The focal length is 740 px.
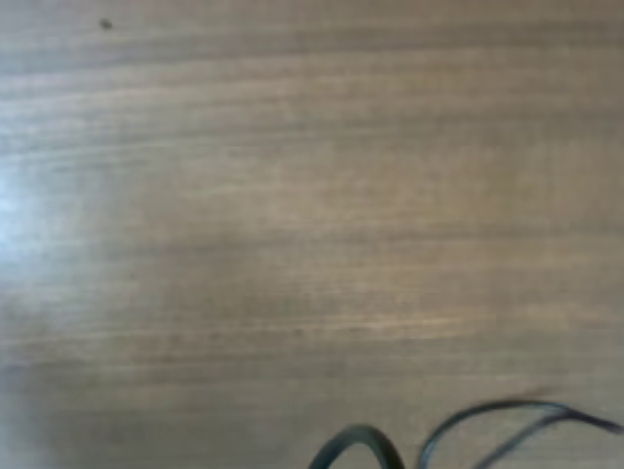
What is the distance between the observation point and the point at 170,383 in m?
0.400

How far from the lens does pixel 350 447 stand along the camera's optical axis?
38.6 cm

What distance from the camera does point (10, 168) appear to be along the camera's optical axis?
16.47 inches

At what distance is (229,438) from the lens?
1.292 feet

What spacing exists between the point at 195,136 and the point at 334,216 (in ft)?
0.280

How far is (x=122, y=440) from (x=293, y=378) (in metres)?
0.096

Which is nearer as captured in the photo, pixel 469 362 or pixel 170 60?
pixel 469 362

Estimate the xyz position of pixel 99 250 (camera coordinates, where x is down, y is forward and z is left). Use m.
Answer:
(0.009, 0.409, 0.110)

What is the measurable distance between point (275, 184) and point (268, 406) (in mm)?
117

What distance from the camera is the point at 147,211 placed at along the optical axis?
40.7 cm

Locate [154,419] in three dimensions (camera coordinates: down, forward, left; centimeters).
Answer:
(9.7, 40.0, 8.1)

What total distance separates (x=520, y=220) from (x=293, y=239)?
4.71 inches

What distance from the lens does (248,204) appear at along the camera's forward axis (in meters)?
0.401

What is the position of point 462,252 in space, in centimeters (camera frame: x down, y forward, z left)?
(1.0, 38.4, -8.0)

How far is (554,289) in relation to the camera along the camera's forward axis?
377mm

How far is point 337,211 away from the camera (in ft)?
1.294

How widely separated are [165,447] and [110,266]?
0.325 feet

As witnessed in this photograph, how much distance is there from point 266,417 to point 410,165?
0.152 metres

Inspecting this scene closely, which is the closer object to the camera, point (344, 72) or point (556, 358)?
point (556, 358)

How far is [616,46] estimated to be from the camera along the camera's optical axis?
14.99 inches
